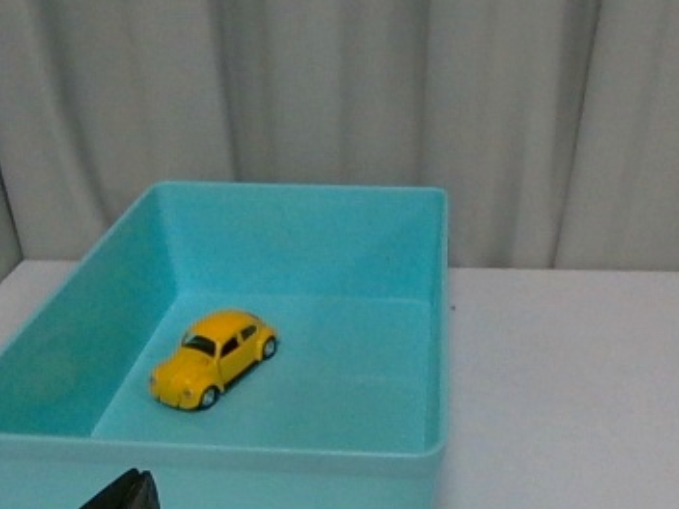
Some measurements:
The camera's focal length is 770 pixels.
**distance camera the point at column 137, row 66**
I'd estimate 62.4 cm.

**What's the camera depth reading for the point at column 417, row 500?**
Somewhere near 34.0 cm.

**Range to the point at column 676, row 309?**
Looks like 65.1 cm.

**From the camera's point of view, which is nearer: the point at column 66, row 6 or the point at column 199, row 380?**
Going with the point at column 199, row 380.

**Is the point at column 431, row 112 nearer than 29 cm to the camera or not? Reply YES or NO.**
NO

